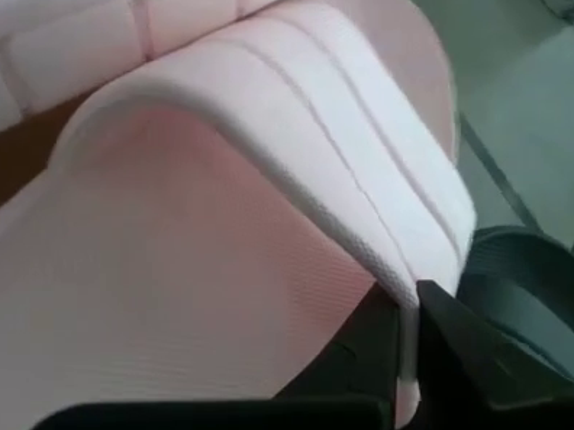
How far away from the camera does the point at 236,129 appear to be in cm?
10.2

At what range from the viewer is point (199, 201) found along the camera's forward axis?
17.5 cm

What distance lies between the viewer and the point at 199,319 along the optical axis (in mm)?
163

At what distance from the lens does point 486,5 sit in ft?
6.501

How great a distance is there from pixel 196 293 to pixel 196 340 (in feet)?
0.053

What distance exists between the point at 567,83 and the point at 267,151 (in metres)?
2.536

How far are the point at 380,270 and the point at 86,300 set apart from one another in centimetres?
10.6

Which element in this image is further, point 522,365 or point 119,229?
point 119,229

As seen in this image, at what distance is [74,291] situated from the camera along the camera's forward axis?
0.161 m

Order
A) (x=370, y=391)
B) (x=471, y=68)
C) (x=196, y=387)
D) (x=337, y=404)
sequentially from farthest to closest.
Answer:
1. (x=471, y=68)
2. (x=196, y=387)
3. (x=370, y=391)
4. (x=337, y=404)

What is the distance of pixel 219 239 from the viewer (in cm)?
17.3

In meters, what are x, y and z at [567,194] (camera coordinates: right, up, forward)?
(1.240, 0.092, 1.915)

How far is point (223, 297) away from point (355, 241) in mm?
78

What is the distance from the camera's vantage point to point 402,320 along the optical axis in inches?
3.50

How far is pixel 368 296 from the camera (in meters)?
0.095

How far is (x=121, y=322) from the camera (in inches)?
6.38

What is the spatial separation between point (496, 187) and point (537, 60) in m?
0.793

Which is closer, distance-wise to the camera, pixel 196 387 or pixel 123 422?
pixel 123 422

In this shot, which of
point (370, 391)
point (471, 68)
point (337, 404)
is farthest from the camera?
point (471, 68)

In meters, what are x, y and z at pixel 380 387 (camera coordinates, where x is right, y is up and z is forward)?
(0.012, -0.023, 0.060)

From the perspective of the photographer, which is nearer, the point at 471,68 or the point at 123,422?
the point at 123,422

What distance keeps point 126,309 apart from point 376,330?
0.109 m

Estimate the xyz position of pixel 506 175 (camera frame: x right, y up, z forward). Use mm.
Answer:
(875, 158, 1768)
